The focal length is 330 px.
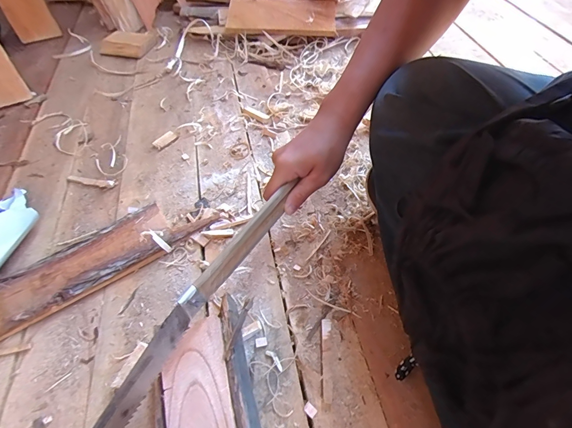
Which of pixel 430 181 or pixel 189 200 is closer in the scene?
pixel 430 181

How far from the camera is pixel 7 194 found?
0.516 meters

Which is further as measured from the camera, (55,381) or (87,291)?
(87,291)

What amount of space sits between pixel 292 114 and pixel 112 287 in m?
0.411

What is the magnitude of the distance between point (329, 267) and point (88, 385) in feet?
0.981

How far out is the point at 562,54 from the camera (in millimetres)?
669

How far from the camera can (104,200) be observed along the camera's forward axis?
0.515 metres

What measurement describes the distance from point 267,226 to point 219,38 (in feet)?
1.934

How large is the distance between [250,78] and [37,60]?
0.542 meters

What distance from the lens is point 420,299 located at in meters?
0.293

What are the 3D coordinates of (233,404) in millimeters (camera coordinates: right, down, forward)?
(-44, 159, 274)

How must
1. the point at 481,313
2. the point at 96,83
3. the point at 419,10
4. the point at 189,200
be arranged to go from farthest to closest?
1. the point at 96,83
2. the point at 189,200
3. the point at 419,10
4. the point at 481,313

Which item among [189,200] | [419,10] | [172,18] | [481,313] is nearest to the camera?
[481,313]

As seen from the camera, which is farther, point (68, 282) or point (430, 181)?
point (68, 282)

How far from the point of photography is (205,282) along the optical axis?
29.4cm

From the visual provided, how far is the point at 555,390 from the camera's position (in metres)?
0.185

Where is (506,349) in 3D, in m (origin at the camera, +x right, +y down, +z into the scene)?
(0.164, 0.101, 0.245)

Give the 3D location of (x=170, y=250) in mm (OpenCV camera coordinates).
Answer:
(-153, 48, 434)

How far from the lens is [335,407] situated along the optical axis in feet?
1.075

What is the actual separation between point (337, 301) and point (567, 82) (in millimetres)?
300

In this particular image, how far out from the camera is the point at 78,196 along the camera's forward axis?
52.0 centimetres

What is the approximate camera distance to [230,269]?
320 millimetres

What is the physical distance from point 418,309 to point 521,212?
0.374 feet
